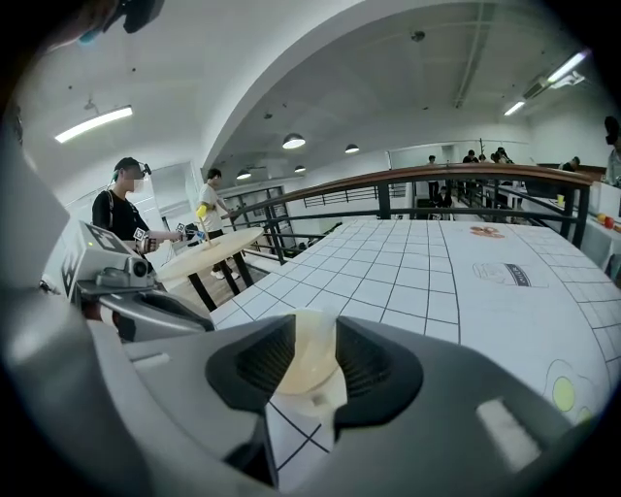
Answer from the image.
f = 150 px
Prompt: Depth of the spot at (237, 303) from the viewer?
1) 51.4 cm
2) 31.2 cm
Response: 2

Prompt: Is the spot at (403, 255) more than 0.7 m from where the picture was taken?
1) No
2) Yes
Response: 1

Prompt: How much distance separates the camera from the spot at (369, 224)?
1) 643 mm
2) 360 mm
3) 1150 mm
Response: 1

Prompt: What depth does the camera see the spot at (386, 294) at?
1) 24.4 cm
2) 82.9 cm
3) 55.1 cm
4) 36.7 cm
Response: 1

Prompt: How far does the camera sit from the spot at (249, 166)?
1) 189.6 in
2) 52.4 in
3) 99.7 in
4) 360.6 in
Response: 1

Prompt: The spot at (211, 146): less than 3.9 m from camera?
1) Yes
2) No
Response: 1

